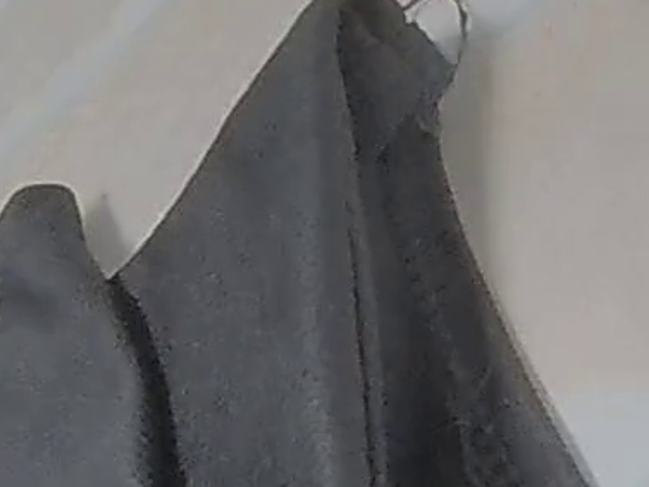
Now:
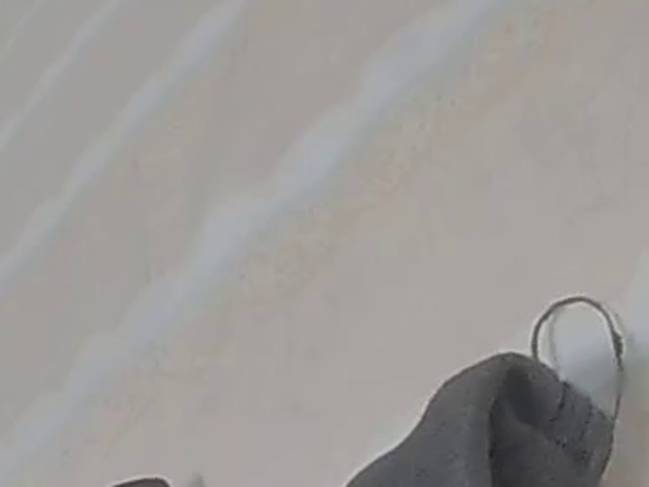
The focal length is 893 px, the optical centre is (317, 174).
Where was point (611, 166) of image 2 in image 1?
out of view
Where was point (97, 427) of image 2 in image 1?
[12, 180]
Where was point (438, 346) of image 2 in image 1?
hidden
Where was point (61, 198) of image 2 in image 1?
out of view
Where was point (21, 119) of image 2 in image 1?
out of view
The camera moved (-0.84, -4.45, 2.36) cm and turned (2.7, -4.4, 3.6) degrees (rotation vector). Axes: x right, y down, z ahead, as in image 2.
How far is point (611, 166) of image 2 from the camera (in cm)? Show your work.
Same point in image 1: out of view, so can't triangulate
Depth ≈ 13.6 cm
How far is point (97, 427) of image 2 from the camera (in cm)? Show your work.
Same point in image 1: (12, 180)
Lens distortion: too large to triangulate
Depth ≈ 21.0 cm
